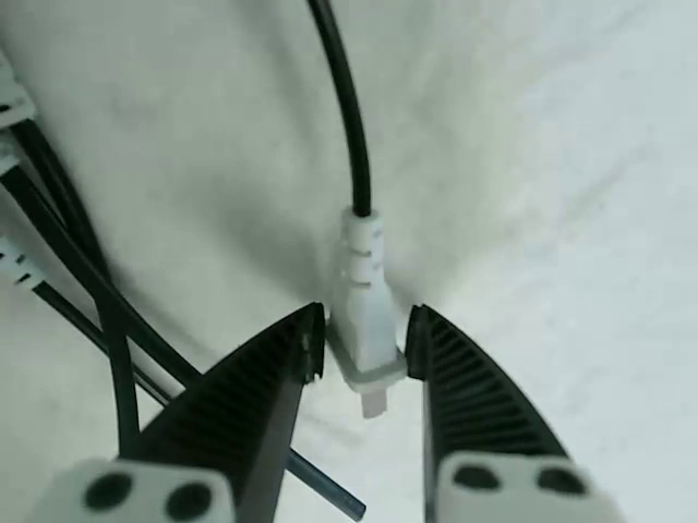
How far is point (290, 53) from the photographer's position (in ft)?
0.332

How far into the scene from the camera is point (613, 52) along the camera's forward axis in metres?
0.098

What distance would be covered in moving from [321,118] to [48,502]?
0.083 metres

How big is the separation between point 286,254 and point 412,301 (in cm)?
3.4

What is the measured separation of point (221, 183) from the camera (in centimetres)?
11.4

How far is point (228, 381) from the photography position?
10.1cm

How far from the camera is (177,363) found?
13.1cm

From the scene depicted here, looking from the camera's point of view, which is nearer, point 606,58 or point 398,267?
point 606,58

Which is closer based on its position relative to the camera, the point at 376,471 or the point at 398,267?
the point at 398,267

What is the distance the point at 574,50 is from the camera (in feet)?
0.324

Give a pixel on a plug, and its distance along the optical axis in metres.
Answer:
[362,286], 0.109 metres

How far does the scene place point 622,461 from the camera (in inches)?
5.91

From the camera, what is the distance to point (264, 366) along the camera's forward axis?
0.106 m

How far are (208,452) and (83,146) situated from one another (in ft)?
0.240

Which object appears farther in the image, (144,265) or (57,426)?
(57,426)

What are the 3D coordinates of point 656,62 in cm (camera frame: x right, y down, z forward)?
(6.2, -3.9, 9.9)

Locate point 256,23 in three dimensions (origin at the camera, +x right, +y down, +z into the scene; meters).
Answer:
(-0.017, -0.046, 0.099)

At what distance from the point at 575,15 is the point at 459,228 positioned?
4.8 cm
